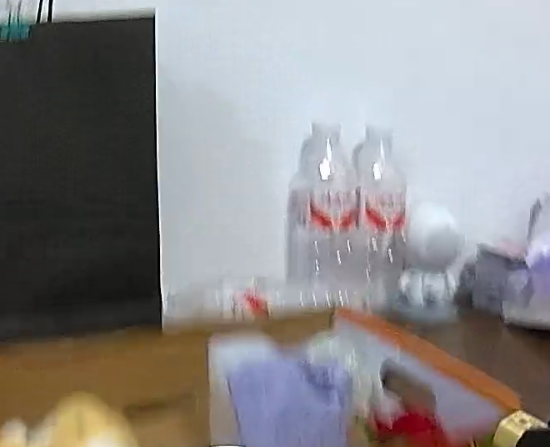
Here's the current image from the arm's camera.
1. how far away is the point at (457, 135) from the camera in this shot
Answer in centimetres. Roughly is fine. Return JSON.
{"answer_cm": 80}
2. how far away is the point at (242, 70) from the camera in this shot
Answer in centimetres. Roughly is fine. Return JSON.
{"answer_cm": 68}
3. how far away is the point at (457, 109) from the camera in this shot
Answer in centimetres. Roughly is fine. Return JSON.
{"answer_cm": 79}
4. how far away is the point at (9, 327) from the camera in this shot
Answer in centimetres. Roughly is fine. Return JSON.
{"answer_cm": 51}
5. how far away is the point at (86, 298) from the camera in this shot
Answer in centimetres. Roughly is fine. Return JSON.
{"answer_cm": 53}
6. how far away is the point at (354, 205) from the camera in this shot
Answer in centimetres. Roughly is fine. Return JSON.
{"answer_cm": 69}
